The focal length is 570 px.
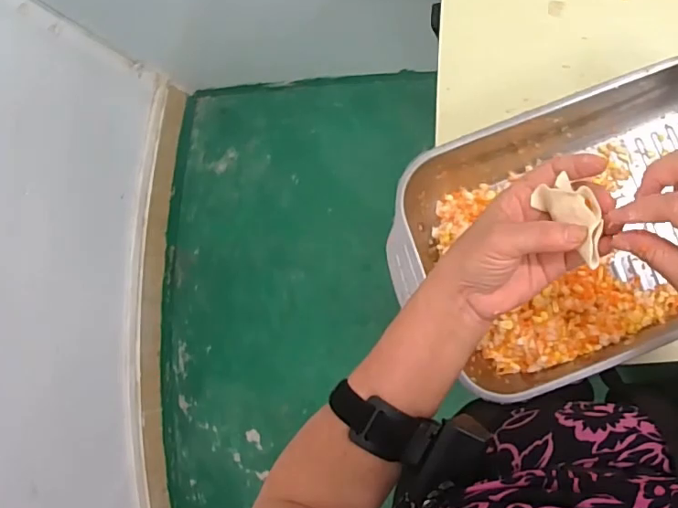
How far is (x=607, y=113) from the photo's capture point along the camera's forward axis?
1.674ft

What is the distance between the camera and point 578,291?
475mm

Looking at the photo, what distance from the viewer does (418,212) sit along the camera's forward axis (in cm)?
54.3

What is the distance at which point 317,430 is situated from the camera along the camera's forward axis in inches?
14.57

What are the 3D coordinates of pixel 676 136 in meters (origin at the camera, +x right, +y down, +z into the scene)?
(0.332, -0.117, 0.479)

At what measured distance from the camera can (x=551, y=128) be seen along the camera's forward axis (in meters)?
0.496

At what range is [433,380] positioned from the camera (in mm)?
358

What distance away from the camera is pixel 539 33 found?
547mm

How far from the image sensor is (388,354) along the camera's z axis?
0.367m

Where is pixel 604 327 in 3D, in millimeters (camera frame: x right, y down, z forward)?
(234, 70, 463)

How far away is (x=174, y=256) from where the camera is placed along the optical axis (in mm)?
1543

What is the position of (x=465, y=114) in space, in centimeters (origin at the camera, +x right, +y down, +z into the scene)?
(13.0, -14.6, 56.5)
